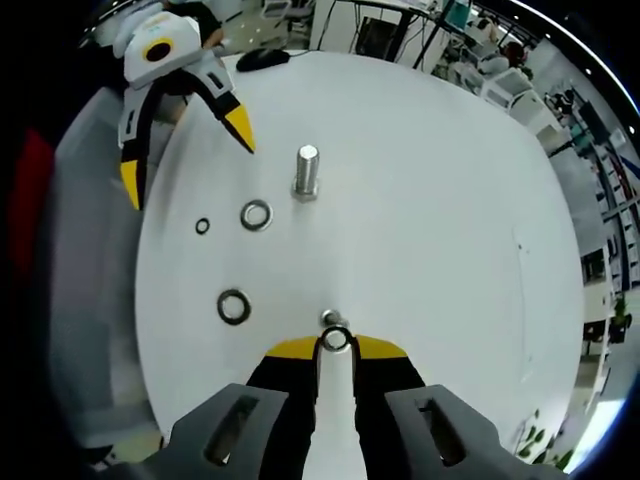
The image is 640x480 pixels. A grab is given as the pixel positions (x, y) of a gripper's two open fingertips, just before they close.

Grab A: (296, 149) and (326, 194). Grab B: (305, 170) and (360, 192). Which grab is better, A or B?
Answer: A

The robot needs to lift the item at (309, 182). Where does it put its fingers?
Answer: [[292, 160], [320, 185]]

